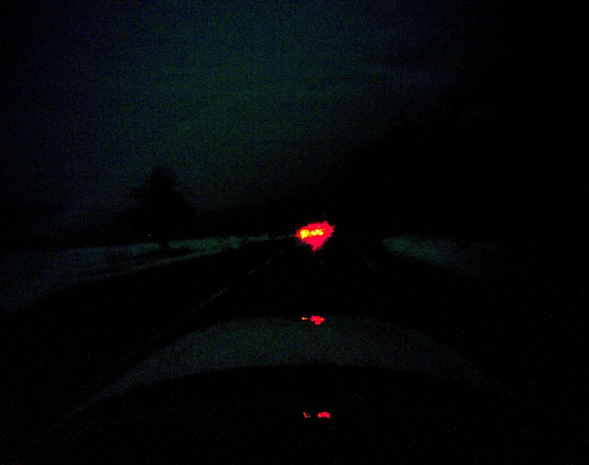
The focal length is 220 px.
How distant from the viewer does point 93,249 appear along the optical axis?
762 centimetres

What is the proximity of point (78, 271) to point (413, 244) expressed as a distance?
20.6m

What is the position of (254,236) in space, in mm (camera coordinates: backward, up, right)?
(-34327, -778, -6860)

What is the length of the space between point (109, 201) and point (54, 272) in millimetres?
4197

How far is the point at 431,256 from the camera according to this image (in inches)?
492

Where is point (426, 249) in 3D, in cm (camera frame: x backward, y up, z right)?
(-1407, -113, 817)

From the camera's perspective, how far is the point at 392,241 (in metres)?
24.0

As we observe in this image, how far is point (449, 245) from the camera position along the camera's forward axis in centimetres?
1409

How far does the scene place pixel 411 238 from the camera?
2386 centimetres

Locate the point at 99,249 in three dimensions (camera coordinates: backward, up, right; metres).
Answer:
(-7.72, -0.62, -6.98)

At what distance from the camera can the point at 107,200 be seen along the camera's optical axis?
7800 millimetres

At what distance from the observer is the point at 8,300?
4476 mm

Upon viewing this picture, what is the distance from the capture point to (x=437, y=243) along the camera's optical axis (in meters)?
16.3

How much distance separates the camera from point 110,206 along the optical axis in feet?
25.9
